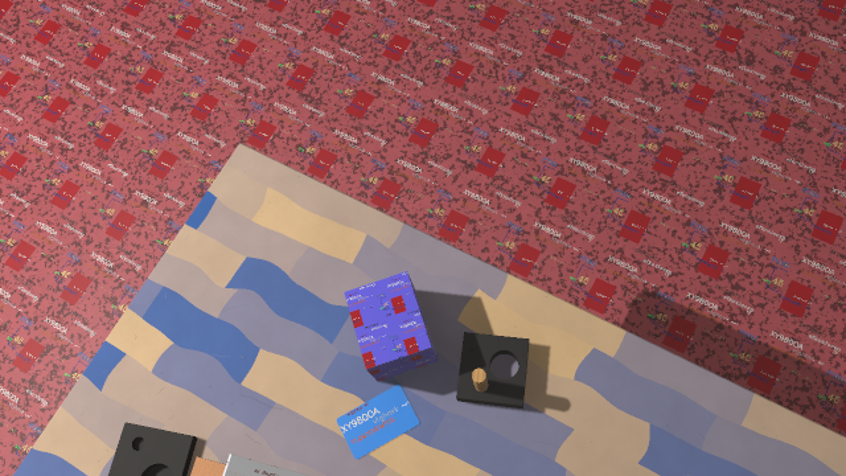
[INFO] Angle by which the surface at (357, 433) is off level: 0 degrees
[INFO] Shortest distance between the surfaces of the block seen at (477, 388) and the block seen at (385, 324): 2.9 cm
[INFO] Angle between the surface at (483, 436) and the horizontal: 0 degrees
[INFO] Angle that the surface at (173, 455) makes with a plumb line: 90 degrees
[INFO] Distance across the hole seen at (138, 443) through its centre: 1.6 cm
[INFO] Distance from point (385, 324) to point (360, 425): 13.1 cm
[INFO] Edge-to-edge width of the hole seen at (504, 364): 3.4 cm
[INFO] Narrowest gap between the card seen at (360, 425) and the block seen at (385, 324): 1.1 cm
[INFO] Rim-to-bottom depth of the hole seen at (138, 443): 0.7 cm
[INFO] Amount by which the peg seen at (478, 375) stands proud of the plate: 5.8 cm
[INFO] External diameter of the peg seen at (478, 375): 1.6 cm
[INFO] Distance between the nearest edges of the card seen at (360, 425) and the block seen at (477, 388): 5.1 cm
